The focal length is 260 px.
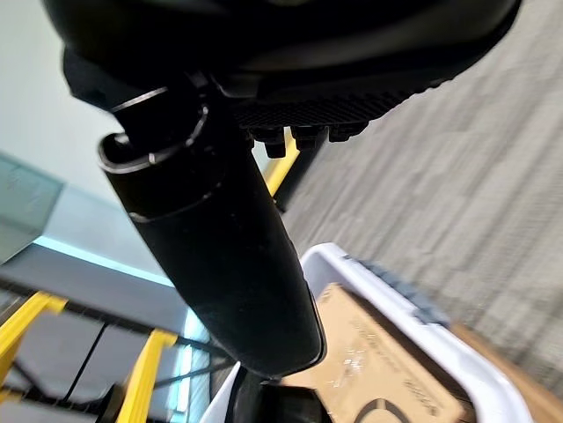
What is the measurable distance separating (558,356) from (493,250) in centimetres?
26.5

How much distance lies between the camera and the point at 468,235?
763 mm

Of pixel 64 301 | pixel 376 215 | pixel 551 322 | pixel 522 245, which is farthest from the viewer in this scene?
pixel 376 215

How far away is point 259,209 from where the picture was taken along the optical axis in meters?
0.068

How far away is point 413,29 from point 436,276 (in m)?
0.884

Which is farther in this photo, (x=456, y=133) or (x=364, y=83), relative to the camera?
(x=456, y=133)

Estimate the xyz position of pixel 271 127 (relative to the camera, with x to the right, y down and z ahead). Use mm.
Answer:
(-3, -31, 89)

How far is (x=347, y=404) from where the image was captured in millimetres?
371

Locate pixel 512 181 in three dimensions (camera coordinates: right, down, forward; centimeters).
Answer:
(63.2, -10.4, 72.6)

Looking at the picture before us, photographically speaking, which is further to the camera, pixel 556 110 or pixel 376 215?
pixel 376 215

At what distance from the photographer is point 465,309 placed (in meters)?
0.678

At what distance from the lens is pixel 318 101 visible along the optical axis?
2.76 inches

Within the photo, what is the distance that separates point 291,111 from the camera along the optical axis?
0.075 meters

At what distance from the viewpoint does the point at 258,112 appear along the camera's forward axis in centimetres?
7.4

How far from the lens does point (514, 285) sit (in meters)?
0.613

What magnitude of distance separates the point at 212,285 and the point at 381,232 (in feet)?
3.576

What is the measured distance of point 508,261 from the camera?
0.644 meters

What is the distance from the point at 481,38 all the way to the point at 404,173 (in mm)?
1180

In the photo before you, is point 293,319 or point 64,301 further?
point 64,301

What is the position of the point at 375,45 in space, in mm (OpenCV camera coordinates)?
(18, -33, 51)

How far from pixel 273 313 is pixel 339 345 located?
0.404 meters

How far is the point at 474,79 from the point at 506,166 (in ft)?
1.557

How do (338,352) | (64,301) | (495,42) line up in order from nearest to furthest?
(495,42) → (338,352) → (64,301)
